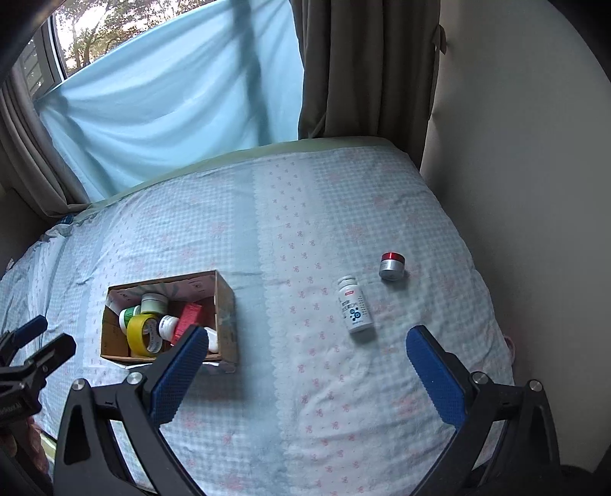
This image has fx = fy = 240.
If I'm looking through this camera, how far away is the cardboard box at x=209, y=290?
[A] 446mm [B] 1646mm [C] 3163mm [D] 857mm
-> [A] 446mm
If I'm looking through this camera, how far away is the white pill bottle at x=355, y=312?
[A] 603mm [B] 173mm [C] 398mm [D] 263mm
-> [C] 398mm
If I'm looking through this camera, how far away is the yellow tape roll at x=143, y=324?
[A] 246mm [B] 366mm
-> [B] 366mm
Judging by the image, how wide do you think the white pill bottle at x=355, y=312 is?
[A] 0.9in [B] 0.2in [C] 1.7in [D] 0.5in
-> [C] 1.7in
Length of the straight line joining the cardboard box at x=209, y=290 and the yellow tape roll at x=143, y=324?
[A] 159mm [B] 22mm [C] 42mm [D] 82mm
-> [A] 159mm
